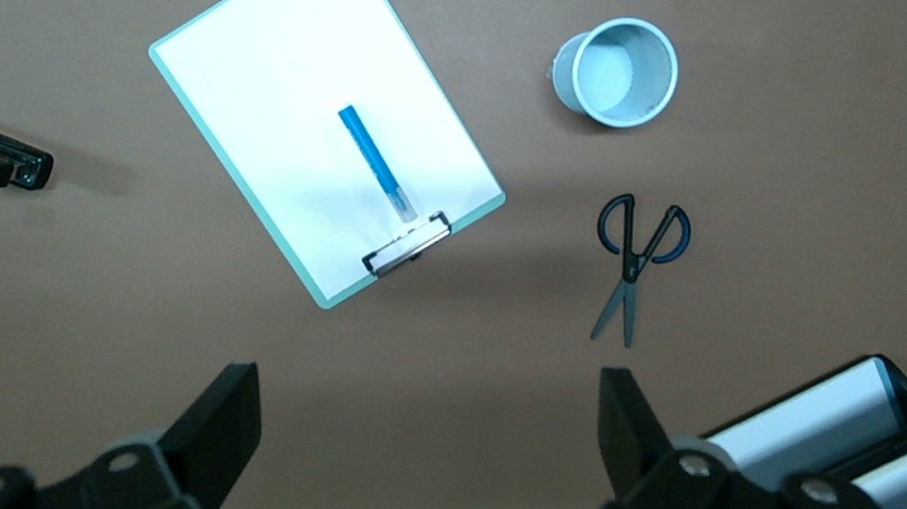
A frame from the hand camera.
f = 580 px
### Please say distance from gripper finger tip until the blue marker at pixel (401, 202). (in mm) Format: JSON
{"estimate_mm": 419}

